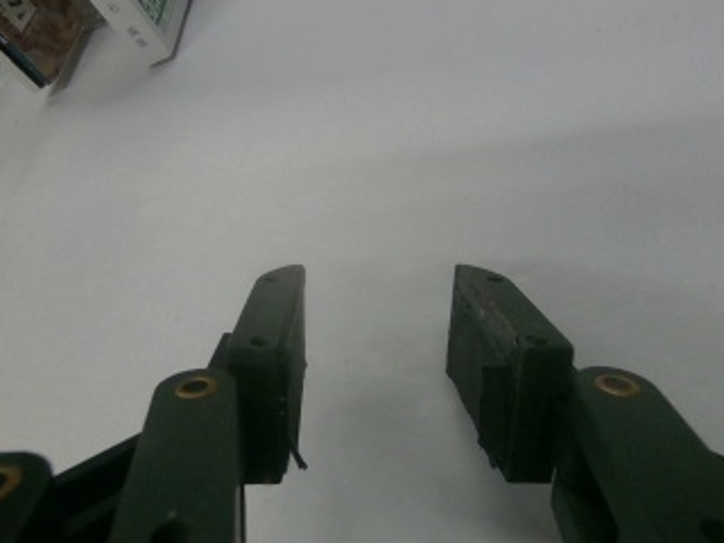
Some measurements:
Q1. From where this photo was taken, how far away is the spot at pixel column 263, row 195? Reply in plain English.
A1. In camera coordinates, the spot at pixel column 263, row 195 has a depth of 0.17 meters.

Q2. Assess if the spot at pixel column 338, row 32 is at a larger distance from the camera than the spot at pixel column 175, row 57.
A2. No.

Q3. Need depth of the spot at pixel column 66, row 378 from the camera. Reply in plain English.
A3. Measured from the camera, the spot at pixel column 66, row 378 is 0.16 meters away.

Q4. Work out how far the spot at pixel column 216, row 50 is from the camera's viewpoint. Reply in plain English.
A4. The camera is separated from the spot at pixel column 216, row 50 by 0.22 meters.

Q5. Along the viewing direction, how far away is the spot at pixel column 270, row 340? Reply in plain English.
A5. The spot at pixel column 270, row 340 is at a depth of 0.07 meters.

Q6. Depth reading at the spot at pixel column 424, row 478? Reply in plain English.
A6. The spot at pixel column 424, row 478 lies at roughly 0.11 meters from the camera.

